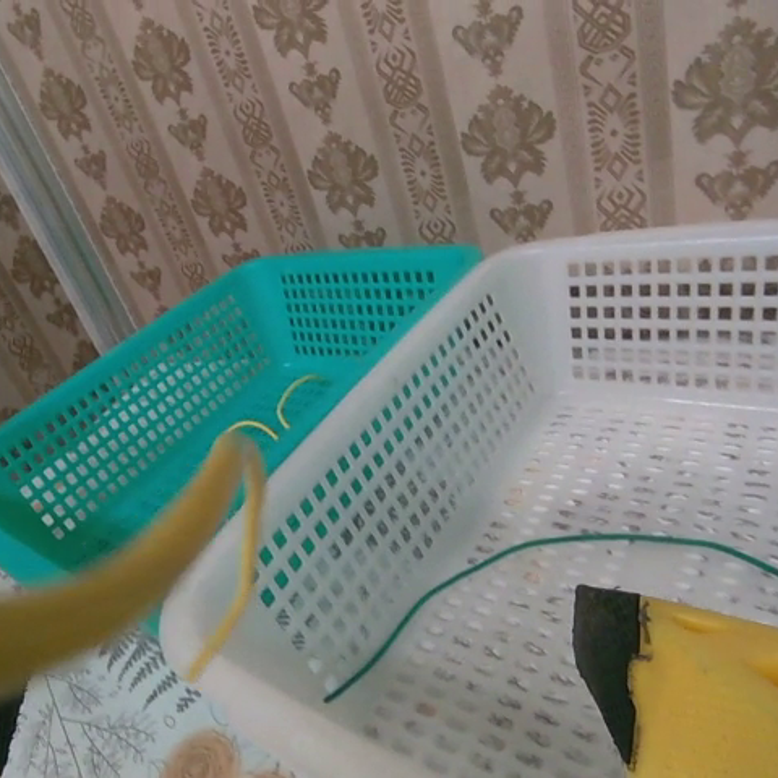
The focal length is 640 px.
Across the image, toward the teal basket seen at 46,495, which way does the white basket seen at 605,381 need to go? Left or right?
Answer: left
Moving the gripper 23 centimetres ahead, are its fingertips left short of the teal basket seen at 46,495?
Answer: yes
